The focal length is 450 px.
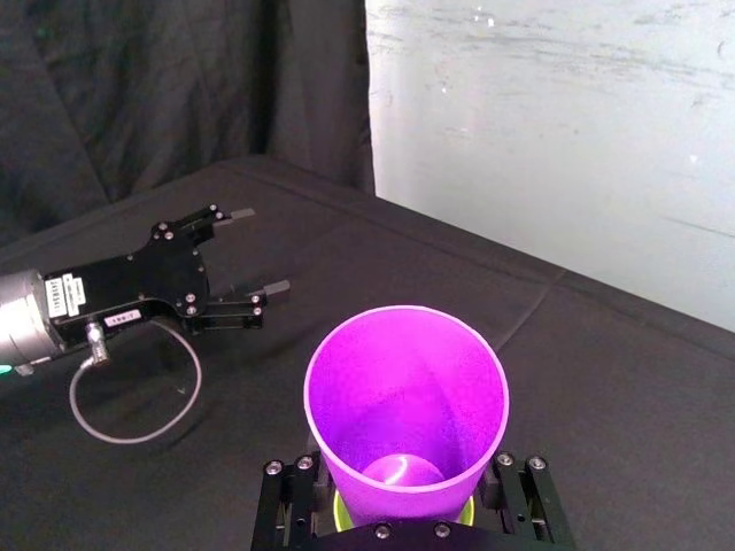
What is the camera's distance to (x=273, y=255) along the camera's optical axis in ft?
1.78

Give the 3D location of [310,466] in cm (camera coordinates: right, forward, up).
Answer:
(-2.0, 15.1, -6.1)

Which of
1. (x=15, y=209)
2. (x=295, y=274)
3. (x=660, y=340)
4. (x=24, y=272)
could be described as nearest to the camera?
(x=24, y=272)

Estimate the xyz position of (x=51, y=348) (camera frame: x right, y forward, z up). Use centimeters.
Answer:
(-20.3, 28.3, -4.1)

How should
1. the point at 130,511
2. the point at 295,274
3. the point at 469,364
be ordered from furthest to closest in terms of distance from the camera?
the point at 295,274 → the point at 130,511 → the point at 469,364

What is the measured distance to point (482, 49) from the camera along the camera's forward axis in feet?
2.33

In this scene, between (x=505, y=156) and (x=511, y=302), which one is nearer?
(x=511, y=302)

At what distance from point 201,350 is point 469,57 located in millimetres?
621

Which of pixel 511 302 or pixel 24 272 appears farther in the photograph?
pixel 511 302

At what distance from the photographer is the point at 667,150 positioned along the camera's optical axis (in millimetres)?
596

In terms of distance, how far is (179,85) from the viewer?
2.219 feet

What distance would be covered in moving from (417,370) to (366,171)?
0.71 m

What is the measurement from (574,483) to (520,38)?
61.7 centimetres

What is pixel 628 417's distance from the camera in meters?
0.34

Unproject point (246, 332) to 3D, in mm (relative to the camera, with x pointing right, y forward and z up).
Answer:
(-122, 439, -48)

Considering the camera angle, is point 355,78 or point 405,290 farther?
point 355,78

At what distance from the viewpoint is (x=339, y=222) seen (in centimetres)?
59.4

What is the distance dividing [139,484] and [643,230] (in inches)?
27.77

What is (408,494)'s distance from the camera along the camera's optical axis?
0.12 metres

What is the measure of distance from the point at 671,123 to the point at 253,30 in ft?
2.03

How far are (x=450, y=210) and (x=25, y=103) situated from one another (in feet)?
2.31

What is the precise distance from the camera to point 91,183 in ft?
2.15

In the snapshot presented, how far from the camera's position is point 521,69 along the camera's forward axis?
2.240ft
